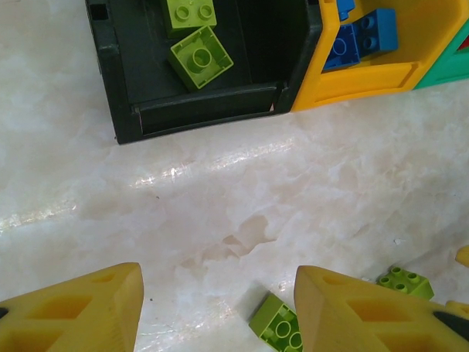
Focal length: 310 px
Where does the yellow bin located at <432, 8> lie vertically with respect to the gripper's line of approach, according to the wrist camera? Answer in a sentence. The up/down offset of the yellow bin located at <432, 8> from the tool axis, in the gripper frame, is 81 mm up.
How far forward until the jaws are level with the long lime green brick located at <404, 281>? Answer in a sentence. The fingertips would draw even with the long lime green brick located at <404, 281> after a forward move of 130 mm.
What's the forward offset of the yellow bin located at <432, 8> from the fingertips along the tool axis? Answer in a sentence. Ignoring sideways offset, the yellow bin located at <432, 8> is ahead of the fingertips along the approach axis by 177 mm.
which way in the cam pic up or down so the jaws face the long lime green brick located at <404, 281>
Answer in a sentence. Aiming the end effector at the long lime green brick located at <404, 281> requires, in the camera image, a move down.
